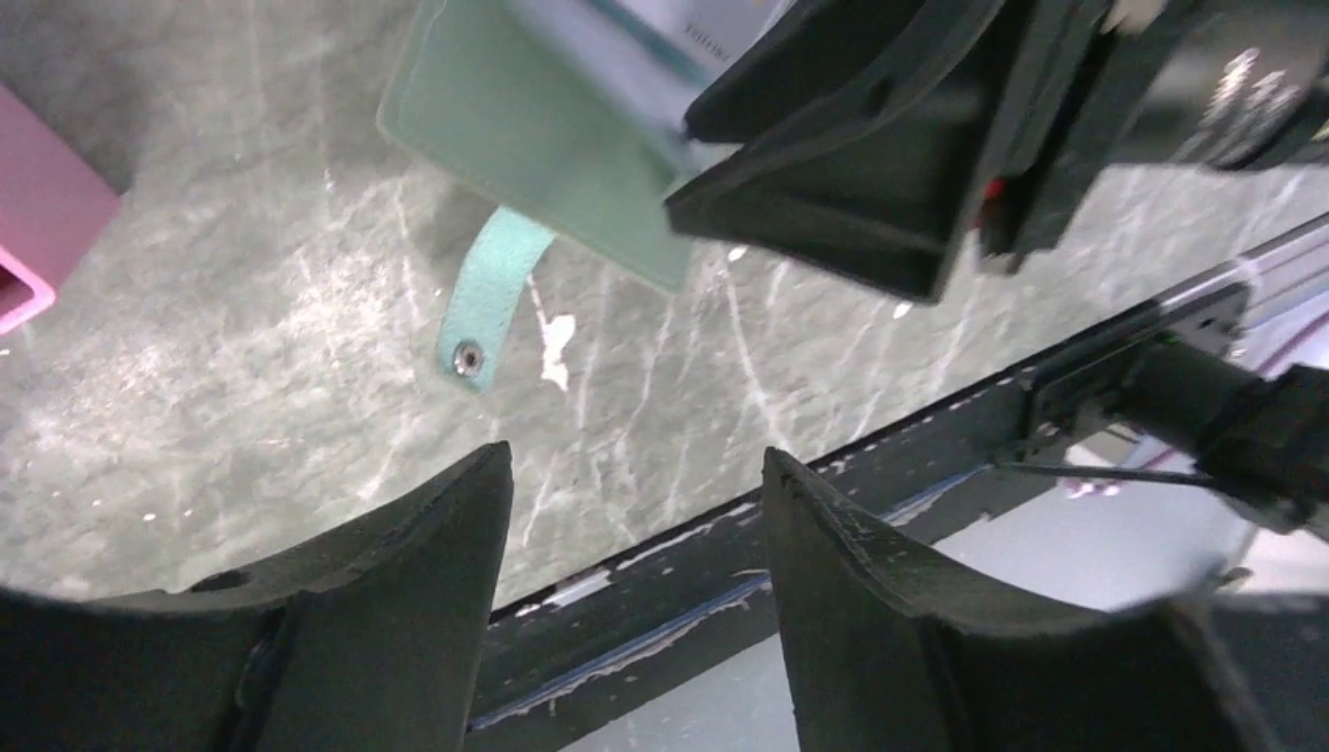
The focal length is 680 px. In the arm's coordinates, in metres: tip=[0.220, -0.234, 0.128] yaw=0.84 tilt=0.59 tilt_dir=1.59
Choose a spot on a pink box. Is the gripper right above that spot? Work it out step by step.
Pink box: at (57, 202)
Going straight down, the gripper lands at: (522, 313)
Error right in the image ≈ -0.106 m
Error up in the image ≈ 0.049 m
Image right, in the arm's axes = (cos(yaw), sin(yaw)) = (cos(0.84), sin(0.84)) = (0.667, 0.745)
Image up, in the arm's axes = (-sin(yaw), cos(yaw)) = (-0.745, 0.667)
Move = error right × image right + error up × image up = -0.106 × (0.667, 0.745) + 0.049 × (-0.745, 0.667) = (-0.107, -0.046) m
Target = tip + move = (0.220, -0.234) + (-0.107, -0.046) = (0.113, -0.280) m
Length of the move = √((-0.107)² + (-0.046)²) = 0.116 m
Lined up (within 0.02 m)? 0.116 ≥ 0.02, so no
